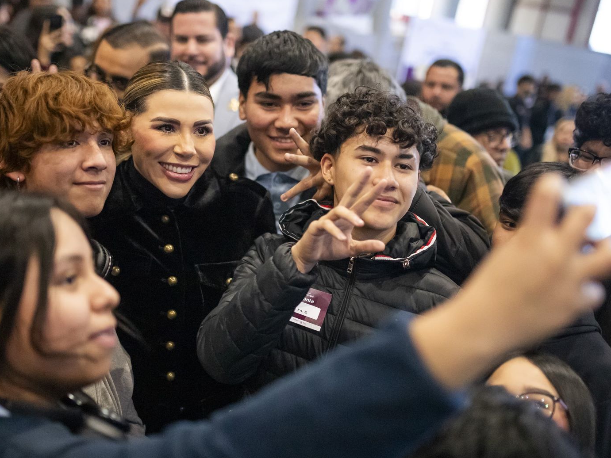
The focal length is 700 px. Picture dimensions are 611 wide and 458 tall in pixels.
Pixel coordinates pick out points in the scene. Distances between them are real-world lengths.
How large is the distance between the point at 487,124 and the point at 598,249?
3.73 meters

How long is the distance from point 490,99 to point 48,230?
3.76m

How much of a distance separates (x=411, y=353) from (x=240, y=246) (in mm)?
1756

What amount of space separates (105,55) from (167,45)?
350mm

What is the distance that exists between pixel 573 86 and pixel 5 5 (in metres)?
9.65

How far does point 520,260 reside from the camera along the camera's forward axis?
2.73 ft

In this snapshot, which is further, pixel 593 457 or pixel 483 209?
pixel 483 209

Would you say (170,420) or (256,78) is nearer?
(170,420)

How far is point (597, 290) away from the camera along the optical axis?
848 millimetres

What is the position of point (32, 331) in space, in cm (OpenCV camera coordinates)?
(-44, 17, 111)

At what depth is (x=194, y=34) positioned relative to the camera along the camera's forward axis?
13.9 ft

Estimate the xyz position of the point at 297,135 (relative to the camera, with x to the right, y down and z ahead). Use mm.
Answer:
(-34, -363, 2727)

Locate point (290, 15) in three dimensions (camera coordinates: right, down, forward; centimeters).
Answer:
(-20, -270, 895)

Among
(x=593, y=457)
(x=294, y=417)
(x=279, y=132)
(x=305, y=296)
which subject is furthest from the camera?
(x=279, y=132)

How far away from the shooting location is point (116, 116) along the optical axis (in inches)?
86.0

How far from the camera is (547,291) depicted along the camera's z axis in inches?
32.2

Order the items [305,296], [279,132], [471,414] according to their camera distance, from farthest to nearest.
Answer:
[279,132], [305,296], [471,414]

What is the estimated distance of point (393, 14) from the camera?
19207 mm

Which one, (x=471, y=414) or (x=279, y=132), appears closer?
(x=471, y=414)

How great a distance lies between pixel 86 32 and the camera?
7622 millimetres

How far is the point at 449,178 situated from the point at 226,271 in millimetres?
1632

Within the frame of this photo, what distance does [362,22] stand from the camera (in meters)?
17.1

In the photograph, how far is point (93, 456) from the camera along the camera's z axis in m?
0.95
